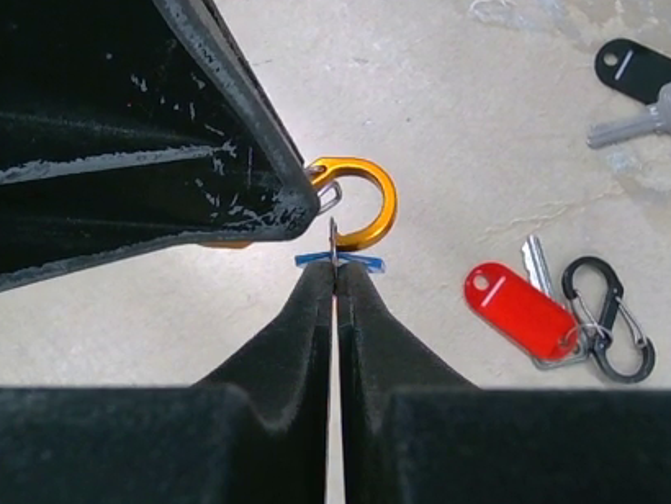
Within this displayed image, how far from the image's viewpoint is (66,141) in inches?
3.58

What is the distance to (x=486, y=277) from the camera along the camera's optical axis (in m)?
0.262

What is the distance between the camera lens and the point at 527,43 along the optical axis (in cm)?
27.4

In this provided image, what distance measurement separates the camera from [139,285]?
0.278 metres

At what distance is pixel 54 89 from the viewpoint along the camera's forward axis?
88mm

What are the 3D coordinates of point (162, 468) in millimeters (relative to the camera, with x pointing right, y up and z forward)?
(-9, -11, 33)

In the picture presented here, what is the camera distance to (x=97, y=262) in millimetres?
110

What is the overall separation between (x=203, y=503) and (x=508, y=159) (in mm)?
255

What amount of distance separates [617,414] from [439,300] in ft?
0.762

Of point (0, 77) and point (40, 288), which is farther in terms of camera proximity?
point (40, 288)

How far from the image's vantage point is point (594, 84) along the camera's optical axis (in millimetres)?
269

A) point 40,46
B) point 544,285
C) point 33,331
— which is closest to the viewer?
point 40,46

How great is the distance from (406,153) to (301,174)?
0.515 feet

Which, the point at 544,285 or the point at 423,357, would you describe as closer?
the point at 423,357

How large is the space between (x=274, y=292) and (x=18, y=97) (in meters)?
0.190

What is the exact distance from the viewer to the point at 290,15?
287mm

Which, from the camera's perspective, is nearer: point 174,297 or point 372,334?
point 372,334

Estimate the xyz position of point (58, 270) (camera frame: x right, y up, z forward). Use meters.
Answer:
(-0.045, -0.003, 0.104)

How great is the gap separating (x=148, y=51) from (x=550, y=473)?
7.8 cm

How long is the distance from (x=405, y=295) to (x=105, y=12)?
200 millimetres

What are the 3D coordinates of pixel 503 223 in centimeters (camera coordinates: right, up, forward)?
(6.9, 1.2, 26.6)

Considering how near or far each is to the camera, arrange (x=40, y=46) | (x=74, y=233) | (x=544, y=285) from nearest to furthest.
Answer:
(x=40, y=46), (x=74, y=233), (x=544, y=285)

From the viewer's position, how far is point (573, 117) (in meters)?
0.268
